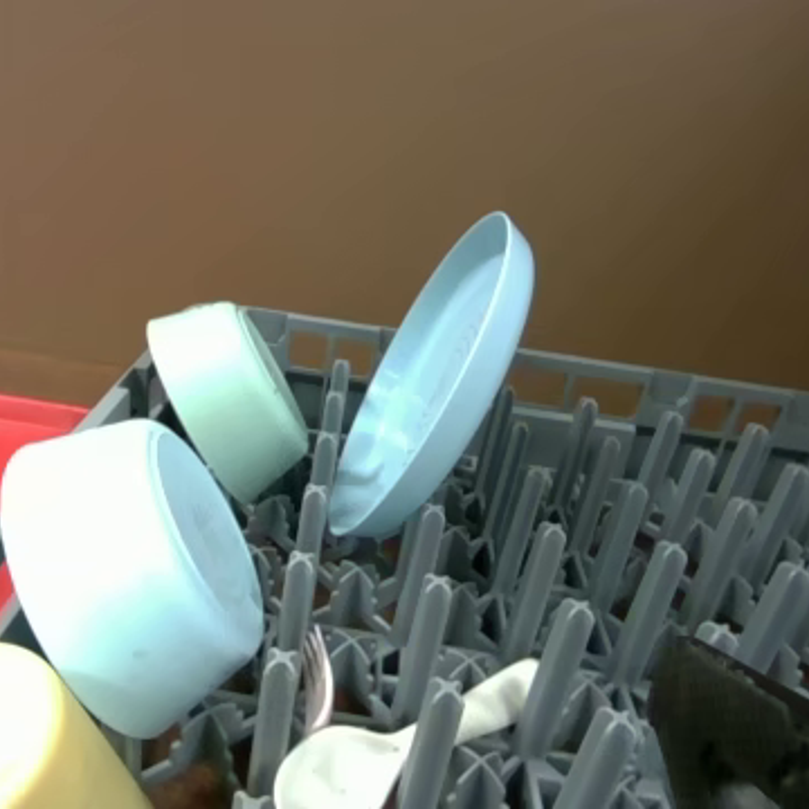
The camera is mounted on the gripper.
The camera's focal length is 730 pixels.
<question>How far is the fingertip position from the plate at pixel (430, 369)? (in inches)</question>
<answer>13 inches</answer>
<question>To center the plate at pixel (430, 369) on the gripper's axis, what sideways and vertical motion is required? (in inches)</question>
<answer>3 inches right, 3 inches down</answer>
